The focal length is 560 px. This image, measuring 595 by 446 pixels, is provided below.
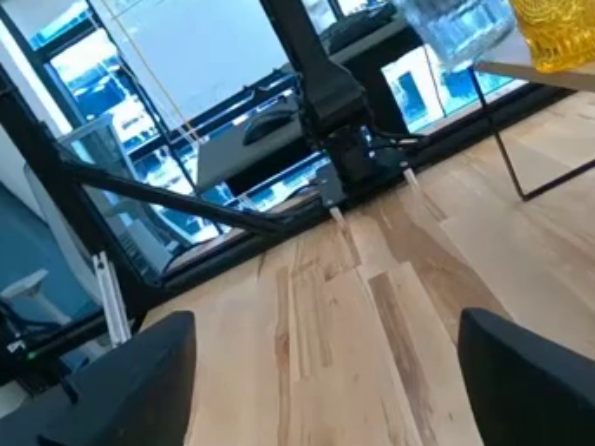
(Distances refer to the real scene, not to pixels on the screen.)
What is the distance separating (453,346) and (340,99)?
15.33 inches

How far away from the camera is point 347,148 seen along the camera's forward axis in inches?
29.20

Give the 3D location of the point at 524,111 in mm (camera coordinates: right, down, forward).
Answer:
(296, -145, 750)

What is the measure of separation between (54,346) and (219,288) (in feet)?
0.986

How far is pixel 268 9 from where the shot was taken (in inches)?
26.35

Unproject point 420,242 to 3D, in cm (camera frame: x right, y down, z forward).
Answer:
(12.3, 2.0, 57.3)

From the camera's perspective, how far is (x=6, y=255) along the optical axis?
10.407 feet

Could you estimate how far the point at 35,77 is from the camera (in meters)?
3.506

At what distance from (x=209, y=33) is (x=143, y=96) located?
558 mm

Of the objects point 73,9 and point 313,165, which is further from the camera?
point 73,9

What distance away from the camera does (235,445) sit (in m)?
0.424

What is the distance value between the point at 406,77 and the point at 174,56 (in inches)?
99.91

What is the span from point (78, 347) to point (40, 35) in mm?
3224

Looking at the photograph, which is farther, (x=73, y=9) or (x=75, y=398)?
(x=73, y=9)

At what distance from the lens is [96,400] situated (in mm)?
67

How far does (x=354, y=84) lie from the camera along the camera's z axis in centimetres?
70.5

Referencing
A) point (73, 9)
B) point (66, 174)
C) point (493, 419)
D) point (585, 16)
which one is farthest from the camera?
point (73, 9)

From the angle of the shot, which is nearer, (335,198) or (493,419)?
(493,419)

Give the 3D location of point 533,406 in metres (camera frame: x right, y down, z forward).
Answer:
(0.034, 0.026, 0.081)

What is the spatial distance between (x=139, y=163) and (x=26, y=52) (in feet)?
3.210

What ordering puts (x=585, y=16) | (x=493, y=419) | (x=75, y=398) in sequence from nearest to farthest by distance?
(x=75, y=398)
(x=493, y=419)
(x=585, y=16)

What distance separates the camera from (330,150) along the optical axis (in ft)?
2.415

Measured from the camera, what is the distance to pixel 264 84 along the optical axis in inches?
135.74
